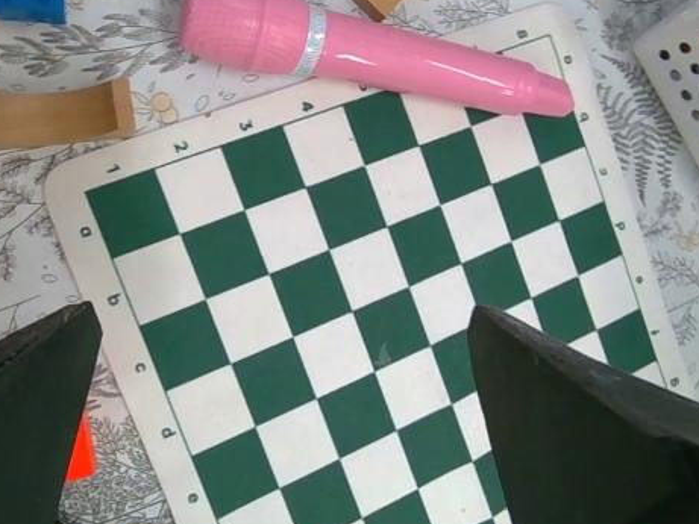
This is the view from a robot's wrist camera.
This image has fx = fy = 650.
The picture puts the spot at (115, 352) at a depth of 32.4 cm.
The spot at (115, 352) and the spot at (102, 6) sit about 17.9 cm from each other.
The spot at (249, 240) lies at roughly 34.9 cm from the camera.
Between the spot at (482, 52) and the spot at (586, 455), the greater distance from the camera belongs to the spot at (482, 52).
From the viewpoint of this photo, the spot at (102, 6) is 32.1 cm away.
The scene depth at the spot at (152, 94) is 33.1 cm.
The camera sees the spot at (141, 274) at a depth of 32.8 cm.
